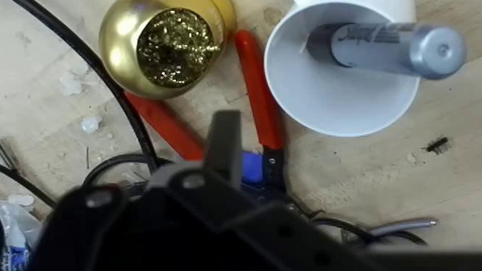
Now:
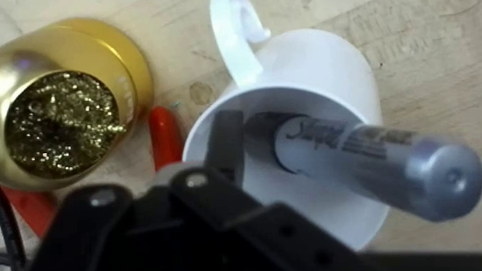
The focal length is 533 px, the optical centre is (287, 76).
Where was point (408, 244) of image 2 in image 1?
[453, 122]
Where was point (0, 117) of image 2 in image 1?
[132, 46]
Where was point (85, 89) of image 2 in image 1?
[186, 20]
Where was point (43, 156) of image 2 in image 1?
[162, 74]
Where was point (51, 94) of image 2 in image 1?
[163, 26]
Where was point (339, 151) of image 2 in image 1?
[372, 43]
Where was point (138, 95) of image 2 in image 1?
[225, 22]
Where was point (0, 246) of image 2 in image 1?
[136, 149]
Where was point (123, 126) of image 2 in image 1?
[218, 45]
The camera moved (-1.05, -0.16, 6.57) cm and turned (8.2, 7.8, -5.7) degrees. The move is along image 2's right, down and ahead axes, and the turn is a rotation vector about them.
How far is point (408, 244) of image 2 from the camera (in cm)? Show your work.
Match in image 1: (453, 122)
Lens distortion: small
With the camera's turn undone = (453, 122) rotated by (-8.2, -7.8, 5.7) degrees = (370, 210)
Shift in x = 370 - 408 = -38 px
Pixels from centre = 370 - 287 = 83 px
Depth = (focal length * move right - pixels from centre * move ahead) / shift = (533 * (-1.05) - 83 * 6.57) / (-38) = (-559.65 - 545.31) / (-38) = -1104.96 / (-38) = 29.1 cm
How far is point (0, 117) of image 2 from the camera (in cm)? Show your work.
Match in image 1: (132, 46)
Lens distortion: small
With the camera's turn undone = (132, 46) rotated by (-8.2, -7.8, 5.7) degrees = (50, 103)
Shift in x = 50 - 0 = 50 px
Pixels from centre = 50 - 287 = -237 px
Depth = (focal length * move right - pixels from centre * move ahead) / shift = (533 * (-1.05) - (-237) * 6.57) / 50 = (-559.65 - (-1557.09)) / 50 = 997.44 / 50 = 19.9 cm
